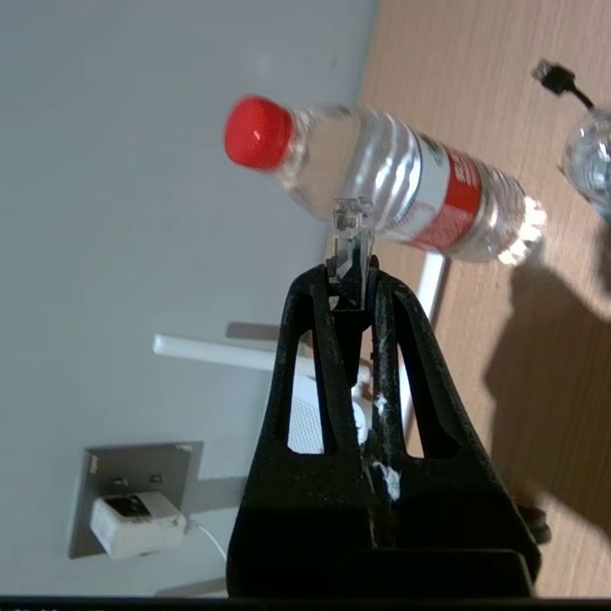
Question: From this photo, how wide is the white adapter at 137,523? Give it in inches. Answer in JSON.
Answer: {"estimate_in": 2}

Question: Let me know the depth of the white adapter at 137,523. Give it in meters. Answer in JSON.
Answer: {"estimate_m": 0.43}

